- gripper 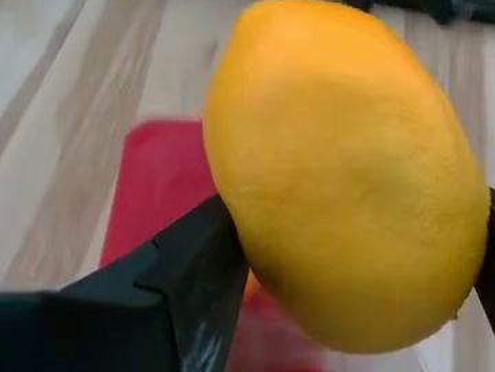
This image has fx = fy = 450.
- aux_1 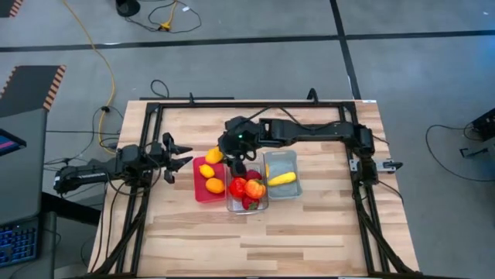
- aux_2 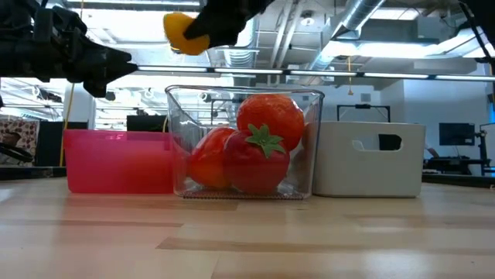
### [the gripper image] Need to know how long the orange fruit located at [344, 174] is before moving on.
75mm

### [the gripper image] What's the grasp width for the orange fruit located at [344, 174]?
48mm

